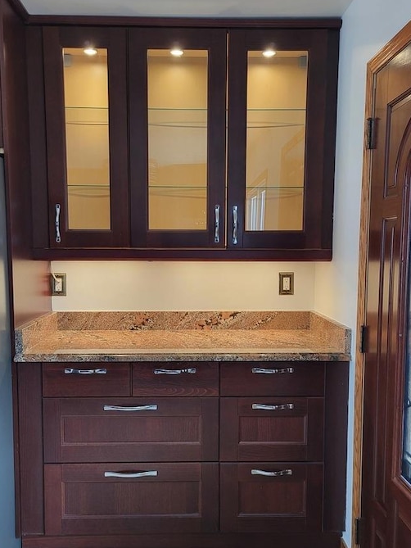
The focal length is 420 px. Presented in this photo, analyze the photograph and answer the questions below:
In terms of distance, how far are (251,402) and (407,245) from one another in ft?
3.13

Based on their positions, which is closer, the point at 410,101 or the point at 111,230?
the point at 410,101

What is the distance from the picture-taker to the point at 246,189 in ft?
7.12

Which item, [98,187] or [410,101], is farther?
[98,187]

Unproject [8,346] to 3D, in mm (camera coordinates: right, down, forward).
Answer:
(-880, 322, 1843)

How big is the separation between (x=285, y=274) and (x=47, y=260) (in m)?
1.34

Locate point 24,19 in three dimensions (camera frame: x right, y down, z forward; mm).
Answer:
(-856, -1198, 2004)

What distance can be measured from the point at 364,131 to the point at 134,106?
1.07 metres

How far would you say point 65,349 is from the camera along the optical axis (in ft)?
6.37

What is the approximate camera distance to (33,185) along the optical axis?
6.85ft

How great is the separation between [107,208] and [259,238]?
2.58ft

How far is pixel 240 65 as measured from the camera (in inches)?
83.1

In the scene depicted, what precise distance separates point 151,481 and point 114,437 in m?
0.27

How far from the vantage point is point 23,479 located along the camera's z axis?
187 centimetres

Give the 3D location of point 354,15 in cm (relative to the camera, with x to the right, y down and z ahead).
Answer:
(66, -115, 197)

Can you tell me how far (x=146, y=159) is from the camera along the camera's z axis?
2.14 meters

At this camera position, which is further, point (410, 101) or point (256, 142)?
point (256, 142)

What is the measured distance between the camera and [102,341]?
2.15 m

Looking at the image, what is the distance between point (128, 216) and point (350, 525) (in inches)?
70.0

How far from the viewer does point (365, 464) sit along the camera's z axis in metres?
1.77

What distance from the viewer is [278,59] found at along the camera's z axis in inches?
84.3
